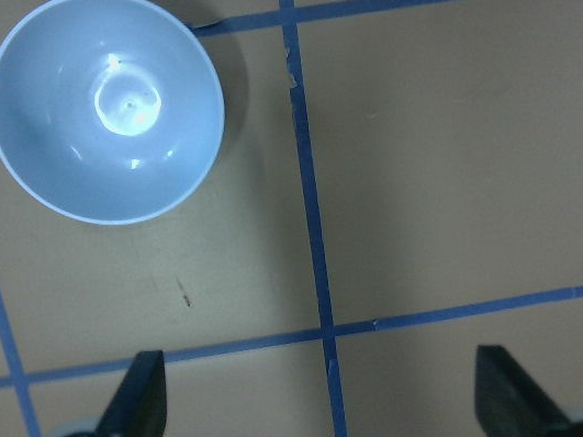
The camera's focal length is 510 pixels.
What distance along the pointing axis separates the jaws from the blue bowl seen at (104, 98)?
19.6 cm.
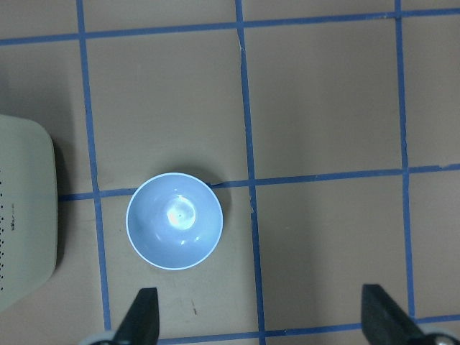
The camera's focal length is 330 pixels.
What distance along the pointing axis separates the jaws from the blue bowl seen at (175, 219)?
35.4 cm.
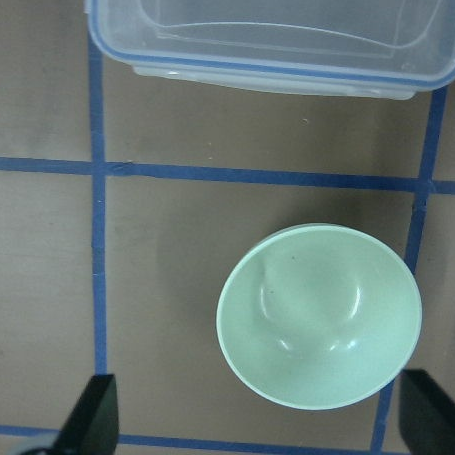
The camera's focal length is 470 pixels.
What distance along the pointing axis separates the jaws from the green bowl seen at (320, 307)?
19.6 cm.
